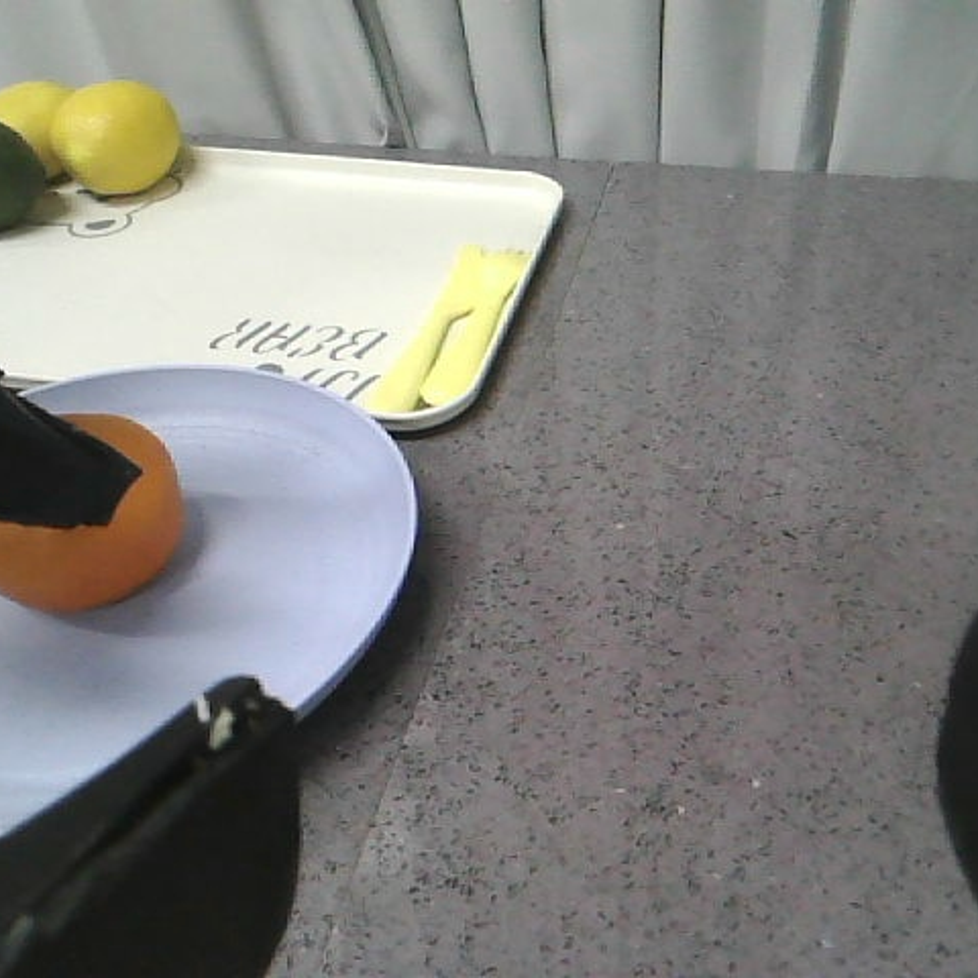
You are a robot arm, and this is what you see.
Fingertips to the plate at column 278, row 589: how far? Answer in a sentence. The gap from the gripper tips to the plate at column 278, row 589 is around 28.5 cm.
